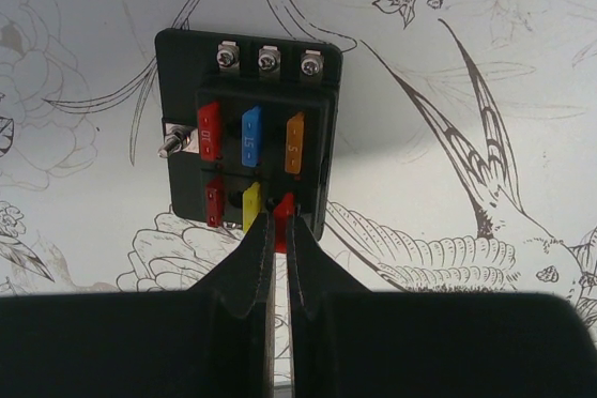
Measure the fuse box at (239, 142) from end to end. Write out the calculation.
True size ~ 7.3 cm
Edges: (231, 225), (250, 36)
Size in the image = sqrt((250 - 231)**2 + (225 - 36)**2) = 190 px
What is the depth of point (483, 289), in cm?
18.2
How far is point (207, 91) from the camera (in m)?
0.14
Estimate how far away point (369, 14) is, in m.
0.14
